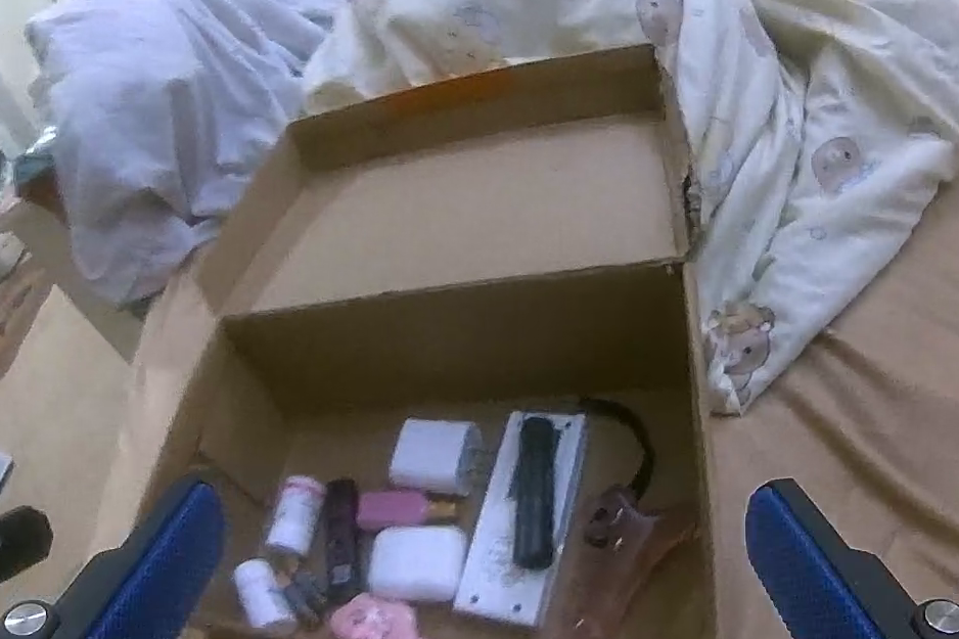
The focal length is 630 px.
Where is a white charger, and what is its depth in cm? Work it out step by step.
Location: (428, 451)
Edge pixels: (428, 492), (440, 419)
Size in pixels = sqrt((440 - 428)^2 + (492 - 419)^2) = 74 px
True size: about 4.3 cm
Distance = focal length * true size / size in pixels = 630 * 4.3 / 74 = 36.6 cm
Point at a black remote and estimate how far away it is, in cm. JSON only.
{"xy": [533, 493], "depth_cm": 30.6}
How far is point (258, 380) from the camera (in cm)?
39.8
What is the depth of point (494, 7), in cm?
46.1
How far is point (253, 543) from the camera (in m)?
0.36
